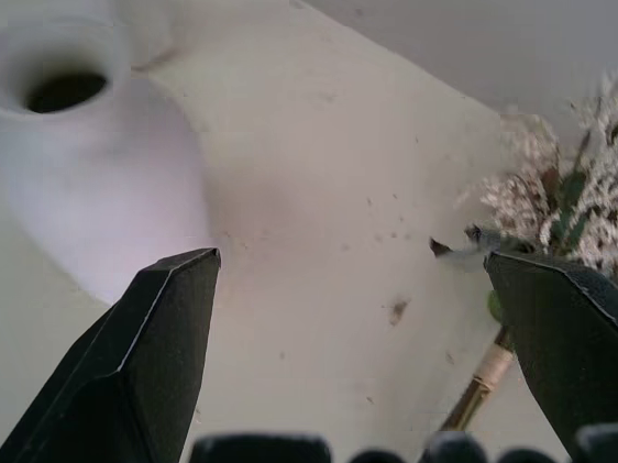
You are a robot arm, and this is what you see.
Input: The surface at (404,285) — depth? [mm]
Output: Roughly 276 millimeters.
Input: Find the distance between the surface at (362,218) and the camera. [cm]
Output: Roughly 29.3 centimeters.
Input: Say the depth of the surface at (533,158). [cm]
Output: Roughly 27.7 centimeters.
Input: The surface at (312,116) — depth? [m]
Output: Roughly 0.326 meters.
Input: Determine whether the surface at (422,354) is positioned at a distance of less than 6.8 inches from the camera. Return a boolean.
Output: False
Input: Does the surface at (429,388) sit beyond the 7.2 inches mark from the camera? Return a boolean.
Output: True
